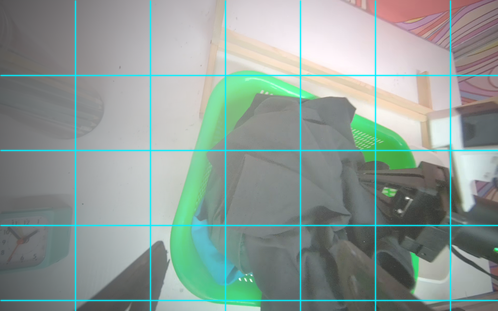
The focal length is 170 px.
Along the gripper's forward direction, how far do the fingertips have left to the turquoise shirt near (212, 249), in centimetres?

6.4

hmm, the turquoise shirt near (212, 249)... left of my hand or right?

left

